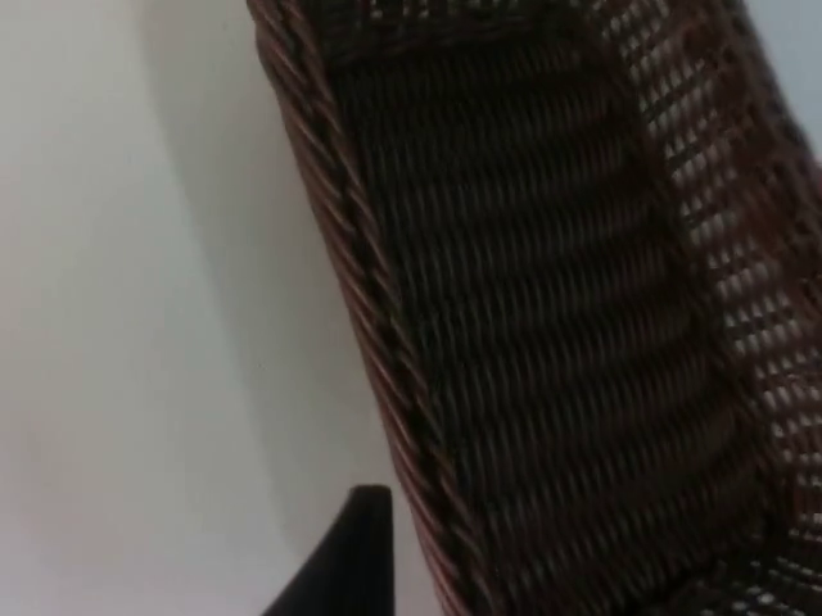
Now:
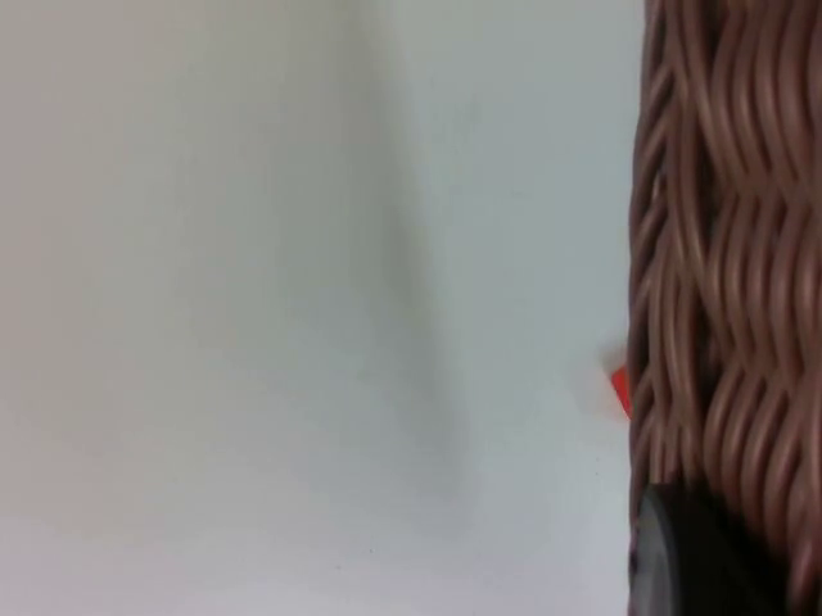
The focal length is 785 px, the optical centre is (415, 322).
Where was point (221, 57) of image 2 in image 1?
out of view
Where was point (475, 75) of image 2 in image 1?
out of view
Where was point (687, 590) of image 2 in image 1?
on the gripper
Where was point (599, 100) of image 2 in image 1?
out of view
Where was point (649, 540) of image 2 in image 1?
on the gripper
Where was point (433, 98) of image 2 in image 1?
out of view
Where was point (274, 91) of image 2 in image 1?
out of view
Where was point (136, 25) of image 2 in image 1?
out of view
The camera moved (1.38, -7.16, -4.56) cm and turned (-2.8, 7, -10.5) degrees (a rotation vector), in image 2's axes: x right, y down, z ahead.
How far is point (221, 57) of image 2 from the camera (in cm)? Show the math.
Match in image 1: out of view, so can't triangulate
Depth by eye: about 34.7 cm
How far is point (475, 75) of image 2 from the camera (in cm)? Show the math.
Match in image 1: out of view, so can't triangulate
Depth by eye: about 41.3 cm
